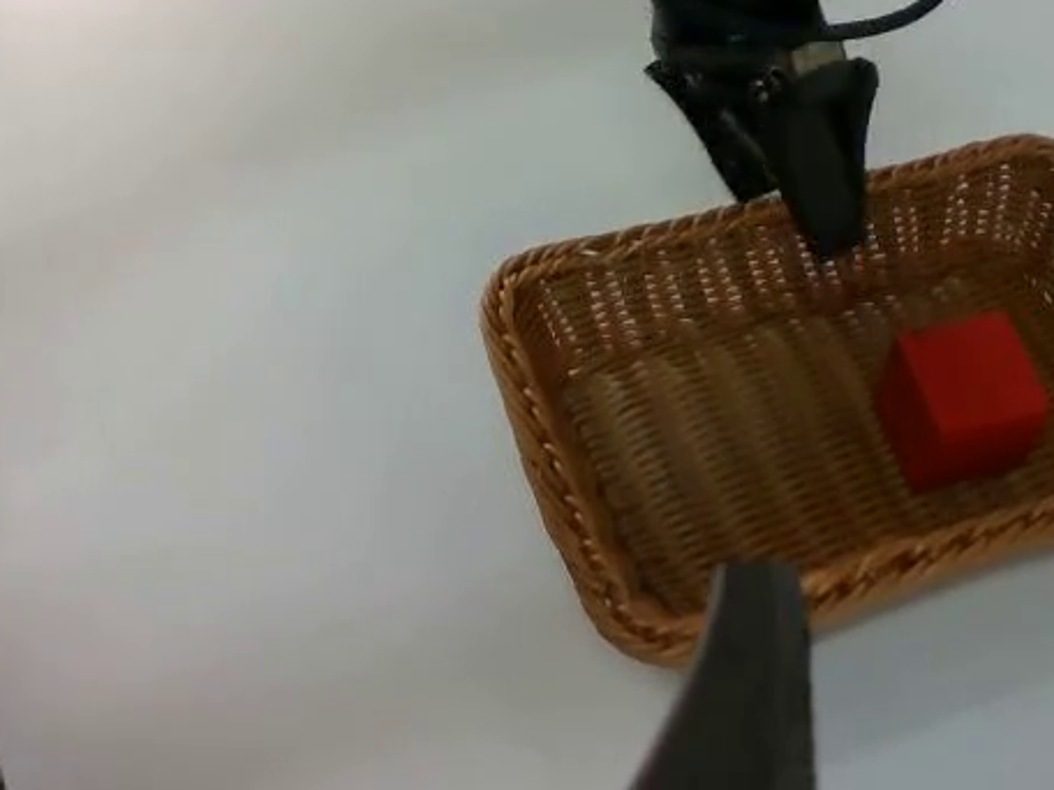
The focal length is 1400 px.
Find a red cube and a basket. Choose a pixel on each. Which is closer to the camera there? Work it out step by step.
Red cube: at (960, 398), depth ~ 56.2 cm
Basket: at (687, 368), depth ~ 63.1 cm
Comparison: 56.2 < 63.1
Closer to the camera: red cube
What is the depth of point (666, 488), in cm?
59.0
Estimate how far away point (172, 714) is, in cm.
52.5
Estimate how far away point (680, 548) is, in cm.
57.2
